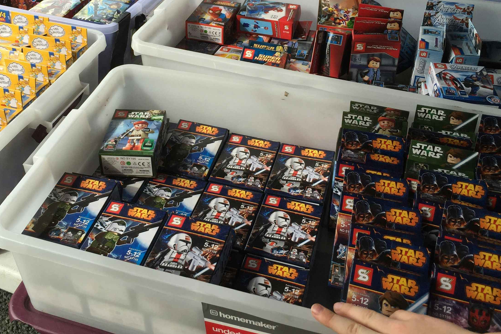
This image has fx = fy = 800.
### What's the depth of the star wars minifigure box at (71, 208) in this frame (inches)? Just the number.
37.5

### Camera-to-pixel (64, 64) range (inches)? Just the number.
43.6

### how far between the star wars minifigure box at (71, 208) and pixel (385, 267)
Measure in inches. Just the number.
14.4

### Which sits in front relative to the camera, pixel (492, 18) or pixel (385, 267)?
pixel (385, 267)

### Tell me if pixel (257, 191) is nearer to the camera than 29 inches.
No

